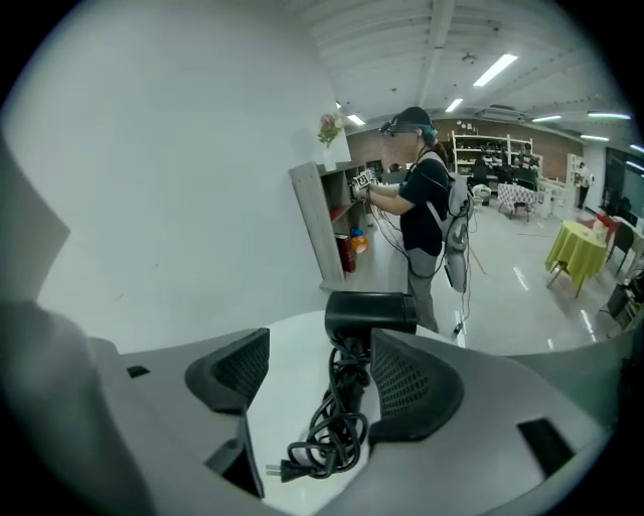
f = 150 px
**Where along the depth axis is the point at (329,179), counting from the camera (inches)? Return JSON.**
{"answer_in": 34}

**From the camera's point of view, is the point at (230,196) or the point at (316,140) farther away? Return JSON.**
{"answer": "point at (316,140)"}

**how about the point at (276,303), is it farther than 9 inches from the camera
Return JSON.**
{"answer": true}

**What depth does the camera see the point at (449,315) at (inches)? Return JSON.**
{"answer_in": 46}

